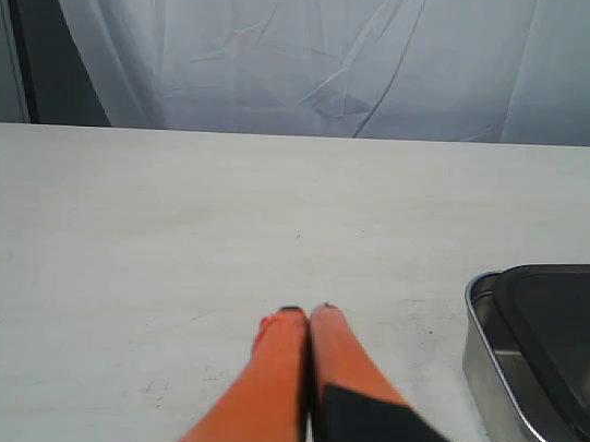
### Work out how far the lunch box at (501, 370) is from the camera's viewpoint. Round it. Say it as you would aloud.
Eleven inches

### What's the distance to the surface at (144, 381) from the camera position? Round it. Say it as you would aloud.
Fourteen inches

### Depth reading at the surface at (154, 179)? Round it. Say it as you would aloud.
Twenty-two inches

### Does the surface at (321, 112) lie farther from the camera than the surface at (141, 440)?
Yes

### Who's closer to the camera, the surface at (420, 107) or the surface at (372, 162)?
The surface at (372, 162)

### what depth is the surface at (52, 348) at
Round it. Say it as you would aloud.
Fourteen inches

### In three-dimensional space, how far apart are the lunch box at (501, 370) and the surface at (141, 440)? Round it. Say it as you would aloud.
Eight inches

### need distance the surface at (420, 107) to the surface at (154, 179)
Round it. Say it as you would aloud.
Sixteen inches

